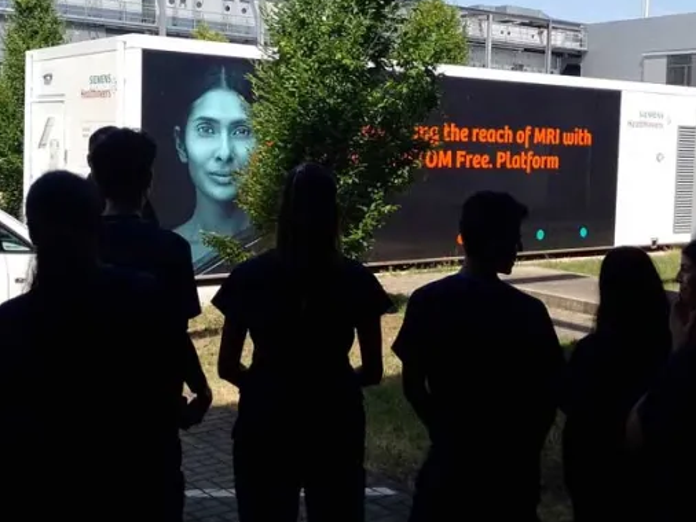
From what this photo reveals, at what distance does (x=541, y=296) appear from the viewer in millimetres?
12589

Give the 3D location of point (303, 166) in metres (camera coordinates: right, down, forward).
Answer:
(-0.14, -0.30, 3.24)

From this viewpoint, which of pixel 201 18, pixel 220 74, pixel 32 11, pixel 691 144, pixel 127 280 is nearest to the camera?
pixel 127 280

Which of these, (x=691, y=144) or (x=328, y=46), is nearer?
(x=328, y=46)

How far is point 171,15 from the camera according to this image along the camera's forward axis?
57633 millimetres

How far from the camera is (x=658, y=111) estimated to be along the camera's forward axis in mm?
16210

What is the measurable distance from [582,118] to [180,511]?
13.0 meters

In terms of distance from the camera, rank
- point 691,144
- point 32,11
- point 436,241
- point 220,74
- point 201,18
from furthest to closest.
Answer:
point 201,18 > point 32,11 > point 691,144 > point 436,241 > point 220,74

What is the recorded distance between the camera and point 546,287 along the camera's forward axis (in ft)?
42.4

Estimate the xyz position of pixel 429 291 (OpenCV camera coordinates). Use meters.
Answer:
(0.26, 0.10, 3.20)

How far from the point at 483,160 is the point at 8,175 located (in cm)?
868

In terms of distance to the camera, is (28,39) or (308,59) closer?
(308,59)

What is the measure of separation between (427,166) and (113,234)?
1014 centimetres

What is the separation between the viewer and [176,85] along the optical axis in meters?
11.2

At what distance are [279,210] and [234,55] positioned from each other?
8615mm

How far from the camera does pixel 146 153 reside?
339 centimetres

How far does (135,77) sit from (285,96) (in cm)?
213

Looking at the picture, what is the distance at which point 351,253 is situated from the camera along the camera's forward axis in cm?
1019

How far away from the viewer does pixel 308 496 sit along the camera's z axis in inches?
131

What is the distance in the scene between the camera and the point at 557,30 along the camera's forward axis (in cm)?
5438

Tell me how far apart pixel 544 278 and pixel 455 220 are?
4.94 ft

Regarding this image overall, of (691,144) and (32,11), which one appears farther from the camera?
(32,11)

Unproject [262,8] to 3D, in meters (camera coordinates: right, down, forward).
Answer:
(-1.01, -2.99, 11.88)
